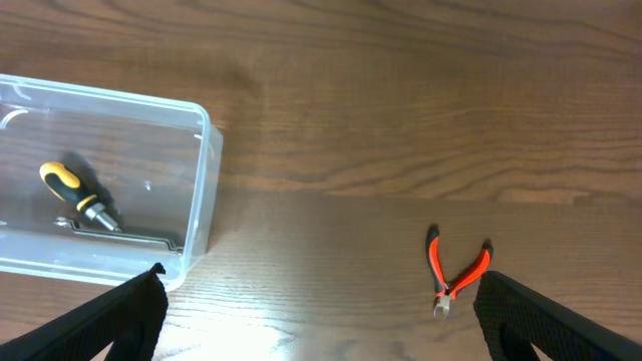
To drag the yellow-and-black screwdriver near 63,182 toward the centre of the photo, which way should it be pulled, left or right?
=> Right
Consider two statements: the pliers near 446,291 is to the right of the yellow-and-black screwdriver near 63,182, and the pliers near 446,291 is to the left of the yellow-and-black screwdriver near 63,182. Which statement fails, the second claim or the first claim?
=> The second claim
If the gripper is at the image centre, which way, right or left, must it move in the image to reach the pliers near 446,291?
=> Right
